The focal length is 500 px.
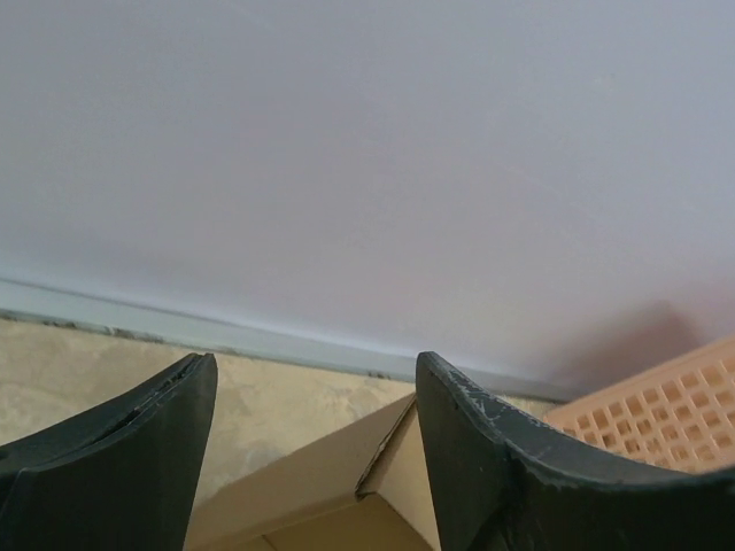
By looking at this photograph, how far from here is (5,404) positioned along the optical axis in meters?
0.265

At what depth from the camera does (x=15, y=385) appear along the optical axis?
27.4 centimetres

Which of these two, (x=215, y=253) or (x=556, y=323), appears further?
(x=556, y=323)

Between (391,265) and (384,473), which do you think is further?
(391,265)

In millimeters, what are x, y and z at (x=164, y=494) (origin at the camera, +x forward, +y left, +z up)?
(101, 43, -46)

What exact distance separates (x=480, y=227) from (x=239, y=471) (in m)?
0.247

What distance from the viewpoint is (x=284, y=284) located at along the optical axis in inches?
15.30

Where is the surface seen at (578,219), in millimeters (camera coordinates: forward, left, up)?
(392, -163, 43)

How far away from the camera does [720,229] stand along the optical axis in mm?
445

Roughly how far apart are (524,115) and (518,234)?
0.394ft

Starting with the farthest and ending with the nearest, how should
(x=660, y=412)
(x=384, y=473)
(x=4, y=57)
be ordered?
(x=660, y=412), (x=4, y=57), (x=384, y=473)

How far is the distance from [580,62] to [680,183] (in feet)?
0.540

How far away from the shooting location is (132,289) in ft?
1.156

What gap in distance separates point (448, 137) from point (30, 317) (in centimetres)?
28.6

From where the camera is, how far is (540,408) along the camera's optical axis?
648mm

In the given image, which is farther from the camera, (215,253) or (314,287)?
(314,287)

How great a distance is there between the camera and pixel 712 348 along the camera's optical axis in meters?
0.519

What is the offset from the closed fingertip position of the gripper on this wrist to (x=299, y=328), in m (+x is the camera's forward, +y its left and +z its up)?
(0.297, 0.046, -0.022)

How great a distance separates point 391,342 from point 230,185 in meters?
0.267

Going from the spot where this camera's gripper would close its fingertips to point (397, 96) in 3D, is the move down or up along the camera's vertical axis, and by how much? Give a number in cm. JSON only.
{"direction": "up", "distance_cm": 12.2}

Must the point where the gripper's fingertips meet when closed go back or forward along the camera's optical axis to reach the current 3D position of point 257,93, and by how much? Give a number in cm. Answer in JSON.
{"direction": "forward", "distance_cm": 10.0}

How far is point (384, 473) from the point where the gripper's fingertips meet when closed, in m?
0.048

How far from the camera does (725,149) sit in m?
0.356

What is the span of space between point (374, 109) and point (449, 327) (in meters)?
0.286

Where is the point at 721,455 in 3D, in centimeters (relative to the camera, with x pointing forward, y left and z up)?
(48.5, -33.8, -17.2)

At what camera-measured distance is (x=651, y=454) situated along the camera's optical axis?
1.740 ft

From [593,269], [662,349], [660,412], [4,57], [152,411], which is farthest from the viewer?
[662,349]
